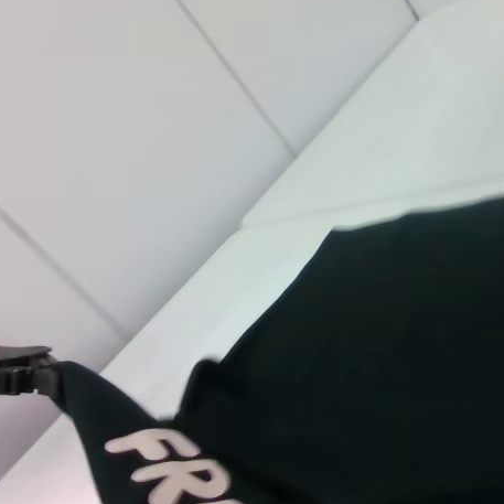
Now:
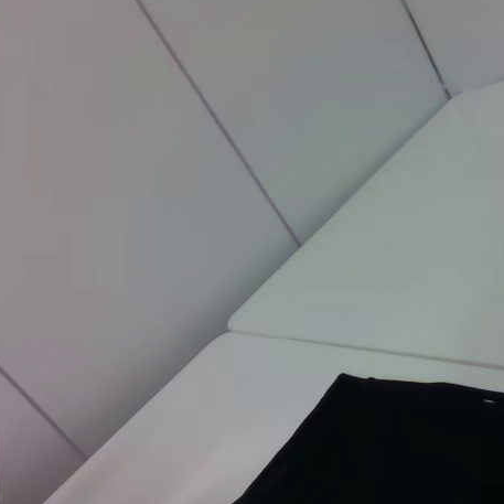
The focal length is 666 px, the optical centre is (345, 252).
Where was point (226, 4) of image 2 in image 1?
out of view
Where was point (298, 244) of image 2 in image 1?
[295, 155]
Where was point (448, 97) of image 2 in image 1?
[416, 20]
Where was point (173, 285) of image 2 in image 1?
[193, 195]
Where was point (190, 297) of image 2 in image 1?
[208, 205]
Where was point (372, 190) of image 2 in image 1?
[355, 104]
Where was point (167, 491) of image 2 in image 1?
[209, 327]
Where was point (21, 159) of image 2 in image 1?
[56, 89]
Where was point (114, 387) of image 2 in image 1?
[152, 283]
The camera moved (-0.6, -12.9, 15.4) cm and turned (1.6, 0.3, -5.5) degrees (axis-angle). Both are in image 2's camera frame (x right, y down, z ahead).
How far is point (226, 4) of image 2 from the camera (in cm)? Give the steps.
In image 1: out of view, so can't triangulate
Estimated depth ≈ 91.3 cm
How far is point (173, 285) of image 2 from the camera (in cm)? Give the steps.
In image 1: (193, 195)
Lens distortion: small
Corrected for the turn = (193, 195) rotated by (-1.6, -0.3, 5.5) degrees = (195, 199)
Shift in y = 199 − 285 = -86 px
Pixels from centre = 199 − 252 = -53 px
Depth = (focal length × move down − pixels from centre × move ahead) ÷ shift = (666 × (-12.9) − (-53) × 15.4) ÷ (-86) = (-8591.4 − (-816.2)) ÷ (-86) = -7775.2 ÷ (-86) = 90.4 cm
